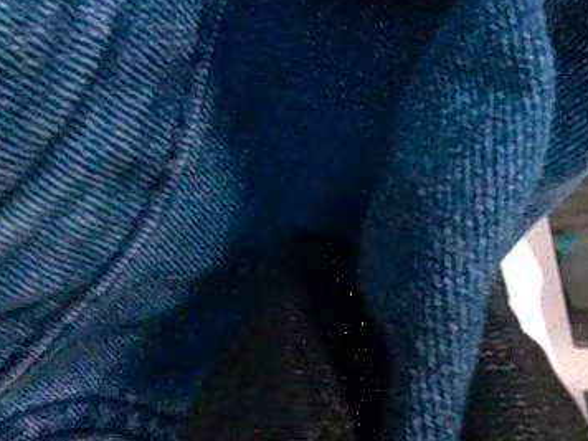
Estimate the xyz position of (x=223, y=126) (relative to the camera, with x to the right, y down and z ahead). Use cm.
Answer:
(-1.0, -1.3, 9.1)

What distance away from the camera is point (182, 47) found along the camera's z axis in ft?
0.268

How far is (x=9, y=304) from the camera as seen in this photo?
0.302 ft

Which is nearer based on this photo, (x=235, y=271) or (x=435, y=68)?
(x=435, y=68)

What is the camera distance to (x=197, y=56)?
84mm

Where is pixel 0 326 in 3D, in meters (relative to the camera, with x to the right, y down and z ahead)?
(-0.041, 0.015, 0.095)

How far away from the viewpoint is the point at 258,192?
3.81 inches

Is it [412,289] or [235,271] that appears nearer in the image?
[412,289]

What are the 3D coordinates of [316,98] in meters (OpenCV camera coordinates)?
(0.003, -0.016, 0.088)

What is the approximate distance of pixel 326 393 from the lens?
5.8cm

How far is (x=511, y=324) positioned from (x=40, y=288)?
6.2 centimetres

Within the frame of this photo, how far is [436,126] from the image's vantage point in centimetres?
6.0

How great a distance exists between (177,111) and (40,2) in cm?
2.5

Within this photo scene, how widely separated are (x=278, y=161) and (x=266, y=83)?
11mm

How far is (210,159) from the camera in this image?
0.303ft

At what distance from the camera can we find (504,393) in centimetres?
5.9

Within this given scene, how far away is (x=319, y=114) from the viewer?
88 mm

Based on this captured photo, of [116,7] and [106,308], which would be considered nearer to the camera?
[116,7]

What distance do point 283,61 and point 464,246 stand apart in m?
0.040

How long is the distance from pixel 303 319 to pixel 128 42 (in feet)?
0.121

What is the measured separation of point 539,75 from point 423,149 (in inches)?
0.48
